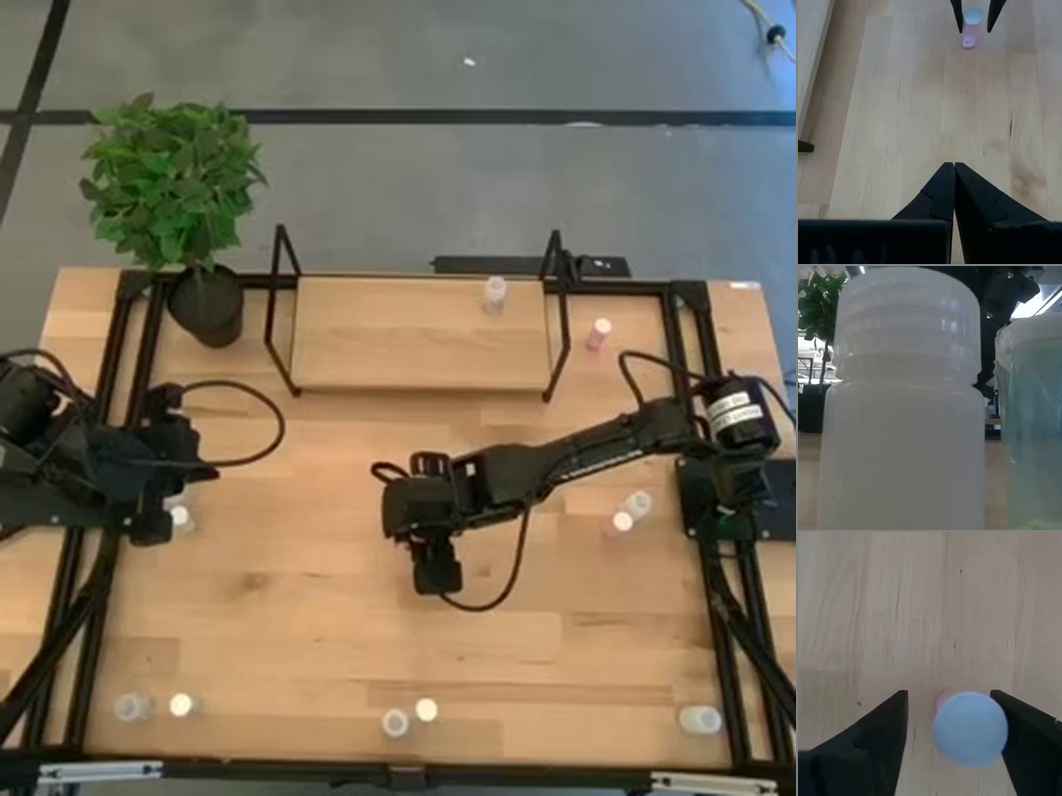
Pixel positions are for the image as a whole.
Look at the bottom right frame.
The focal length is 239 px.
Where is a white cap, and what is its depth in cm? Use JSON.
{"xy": [969, 728], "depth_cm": 8.4}
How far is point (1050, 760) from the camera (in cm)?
6.5
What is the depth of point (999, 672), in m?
0.148
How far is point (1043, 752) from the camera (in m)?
0.069
